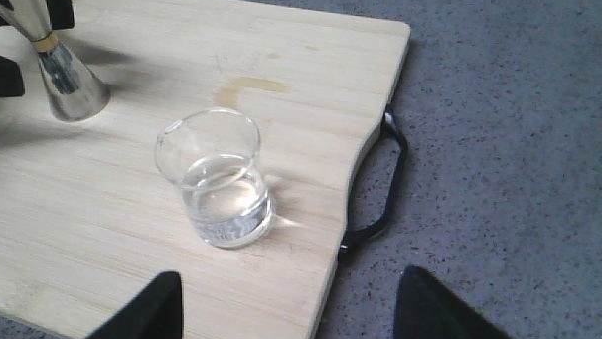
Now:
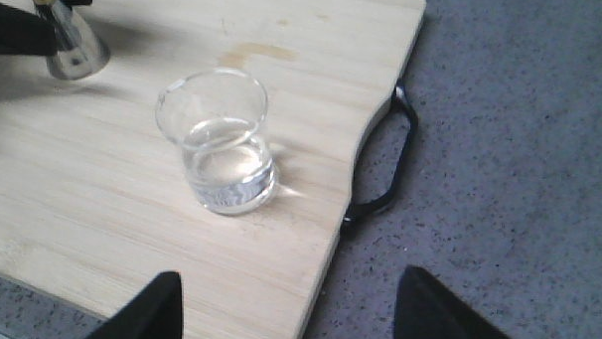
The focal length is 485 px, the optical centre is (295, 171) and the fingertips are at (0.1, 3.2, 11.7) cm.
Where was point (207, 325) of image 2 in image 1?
out of view
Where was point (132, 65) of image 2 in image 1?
[132, 104]
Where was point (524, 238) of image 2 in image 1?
[515, 256]
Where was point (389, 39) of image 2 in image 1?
[377, 66]
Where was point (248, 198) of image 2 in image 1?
[247, 231]
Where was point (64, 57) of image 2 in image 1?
[66, 99]
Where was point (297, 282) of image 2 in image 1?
[298, 312]
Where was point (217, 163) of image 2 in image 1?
[216, 199]
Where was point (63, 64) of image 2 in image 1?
[65, 106]
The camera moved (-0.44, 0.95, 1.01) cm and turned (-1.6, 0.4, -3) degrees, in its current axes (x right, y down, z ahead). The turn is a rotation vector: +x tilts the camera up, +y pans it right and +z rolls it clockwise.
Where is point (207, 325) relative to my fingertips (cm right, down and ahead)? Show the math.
Match in image 1: out of view, so can't triangulate
Depth ~ 21.4 cm
Right of the camera = (x - centre x) * depth / focal length = (207 - 295) * 21.4 / 485 = -3.9 cm
Down from the camera = (y - centre y) * depth / focal length = (325 - 171) * 21.4 / 485 = 6.8 cm
Offset = (right, down, depth) - fingertips = (-3.9, 6.8, 21.4) - (0.1, 3.2, 11.7) = (-4.0, 3.6, 9.7) cm
Between the fingers? no
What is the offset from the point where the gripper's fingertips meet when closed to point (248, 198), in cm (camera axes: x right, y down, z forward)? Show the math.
Match in image 1: (247, 231)
Lens distortion: small
Corrected for the turn = (247, 231) rotated by (1.6, -0.4, 3) degrees = (241, 215)
Disparity in y = 215 - 198 = 17 px
Pixels from centre = 215 - 171 = 44 px
Depth = (focal length * move down - pixels from centre * move ahead) / disparity = (485 * 0.95 - 44 * 1.01) / 17 = (460.75 - 44.44) / 17 = 416.31 / 17 = 24.5 cm
Right of the camera = (x - centre x) * depth / focal length = (248 - 295) * 24.5 / 485 = -2.4 cm
Down from the camera = (y - centre y) * depth / focal length = (198 - 171) * 24.5 / 485 = 1.4 cm
Offset = (right, down, depth) - fingertips = (-2.4, 1.4, 24.5) - (0.1, 3.2, 11.7) = (-2.5, -1.8, 12.8) cm
Between the fingers? no
